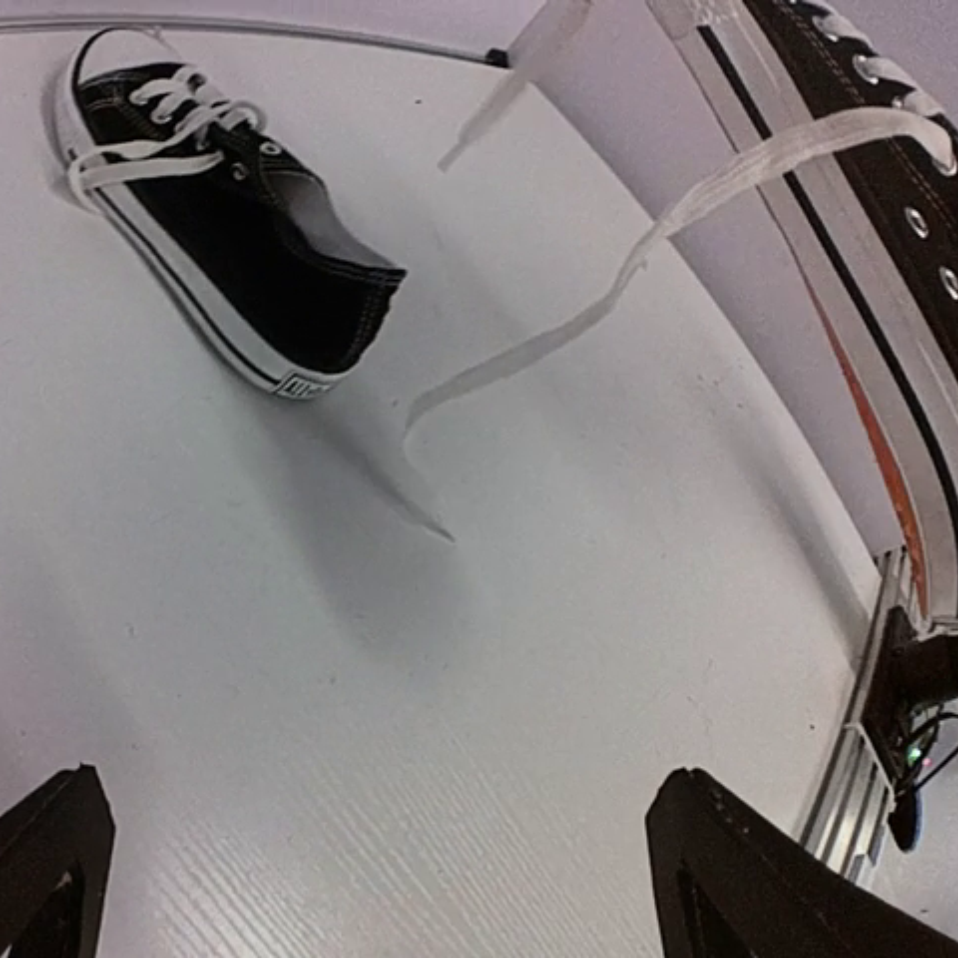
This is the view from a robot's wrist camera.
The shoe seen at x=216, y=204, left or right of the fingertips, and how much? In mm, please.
78 left

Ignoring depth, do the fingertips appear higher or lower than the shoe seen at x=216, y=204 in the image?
lower

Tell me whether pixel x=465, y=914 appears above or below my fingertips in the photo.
below

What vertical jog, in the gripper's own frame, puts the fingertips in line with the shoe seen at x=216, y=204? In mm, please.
72 up

